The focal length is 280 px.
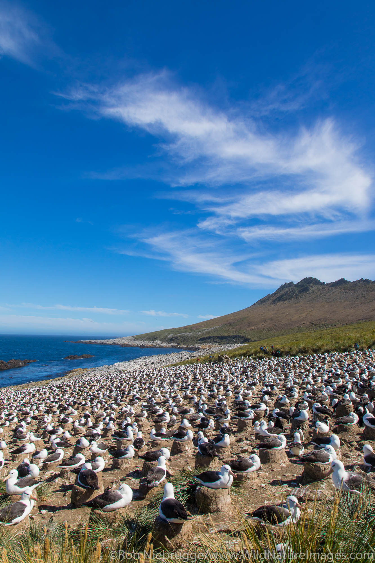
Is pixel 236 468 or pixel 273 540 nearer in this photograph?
pixel 273 540

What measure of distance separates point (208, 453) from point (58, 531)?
3.54 metres

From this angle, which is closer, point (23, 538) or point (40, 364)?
point (23, 538)

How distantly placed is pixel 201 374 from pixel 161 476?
83.0 ft

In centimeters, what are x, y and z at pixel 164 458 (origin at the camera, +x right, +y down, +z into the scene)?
(-57, 446, 709)

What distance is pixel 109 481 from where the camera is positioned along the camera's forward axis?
7.68 metres

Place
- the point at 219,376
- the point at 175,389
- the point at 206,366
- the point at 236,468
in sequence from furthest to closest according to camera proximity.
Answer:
the point at 206,366 > the point at 219,376 > the point at 175,389 > the point at 236,468

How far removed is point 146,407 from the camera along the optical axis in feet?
53.4

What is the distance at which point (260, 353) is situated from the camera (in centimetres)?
3947

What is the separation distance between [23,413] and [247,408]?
17046 mm

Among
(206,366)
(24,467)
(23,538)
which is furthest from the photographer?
(206,366)

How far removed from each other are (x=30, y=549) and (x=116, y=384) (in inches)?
1128

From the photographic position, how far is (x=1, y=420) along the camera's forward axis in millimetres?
18422

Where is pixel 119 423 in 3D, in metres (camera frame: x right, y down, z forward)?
(-3.53, 7.34, 14.55)

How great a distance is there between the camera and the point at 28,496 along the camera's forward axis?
6125 mm

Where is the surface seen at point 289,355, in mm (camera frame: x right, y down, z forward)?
(12730, 9216, 34906)

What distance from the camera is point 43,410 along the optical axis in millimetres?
21328

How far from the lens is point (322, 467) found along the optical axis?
19.8 ft

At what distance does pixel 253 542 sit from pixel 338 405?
29.6 ft

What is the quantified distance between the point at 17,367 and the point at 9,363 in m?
3.04

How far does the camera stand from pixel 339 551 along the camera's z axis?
10.3ft

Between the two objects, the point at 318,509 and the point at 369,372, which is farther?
the point at 369,372

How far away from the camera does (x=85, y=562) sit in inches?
139
